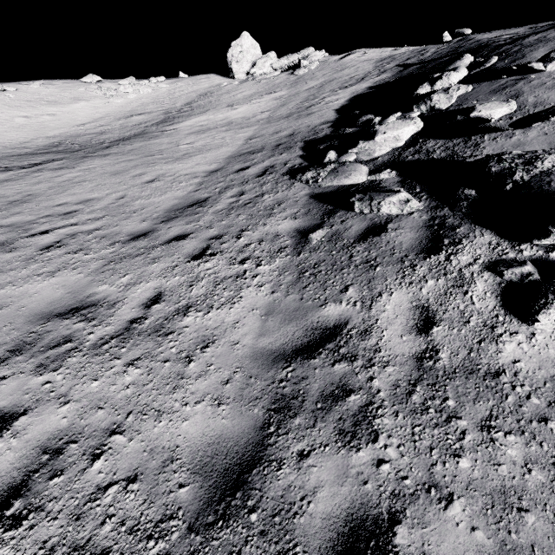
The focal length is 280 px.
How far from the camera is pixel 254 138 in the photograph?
12281 mm

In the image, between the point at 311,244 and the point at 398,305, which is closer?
the point at 398,305

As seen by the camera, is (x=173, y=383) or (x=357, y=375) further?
(x=173, y=383)

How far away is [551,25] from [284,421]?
19.8m

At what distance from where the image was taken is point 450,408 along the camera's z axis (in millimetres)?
2760

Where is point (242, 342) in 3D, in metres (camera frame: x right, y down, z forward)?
(-0.49, 0.92, 3.89)

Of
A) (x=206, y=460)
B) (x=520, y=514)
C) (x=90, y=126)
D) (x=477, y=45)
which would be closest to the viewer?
(x=520, y=514)

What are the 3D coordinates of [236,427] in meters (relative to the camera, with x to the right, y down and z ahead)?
(-0.44, 1.61, 2.98)

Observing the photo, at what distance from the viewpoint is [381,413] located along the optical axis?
284 centimetres

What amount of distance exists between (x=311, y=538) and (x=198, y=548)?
93cm

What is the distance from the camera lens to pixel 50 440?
120 inches

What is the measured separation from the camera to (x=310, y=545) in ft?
7.06

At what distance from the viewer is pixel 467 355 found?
10.2ft

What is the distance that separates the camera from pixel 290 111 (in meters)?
14.5

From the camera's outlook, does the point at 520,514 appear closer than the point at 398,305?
Yes

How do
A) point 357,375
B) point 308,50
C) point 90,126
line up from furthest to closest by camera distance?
point 308,50, point 90,126, point 357,375

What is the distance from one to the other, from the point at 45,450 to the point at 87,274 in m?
3.53

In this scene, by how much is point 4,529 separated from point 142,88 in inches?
1287

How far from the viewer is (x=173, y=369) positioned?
11.9 feet

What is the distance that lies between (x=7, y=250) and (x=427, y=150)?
10355mm

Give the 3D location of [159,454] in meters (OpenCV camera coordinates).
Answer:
(-1.21, 1.82, 2.84)

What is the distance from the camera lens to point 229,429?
298cm

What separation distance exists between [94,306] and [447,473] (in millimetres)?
5318
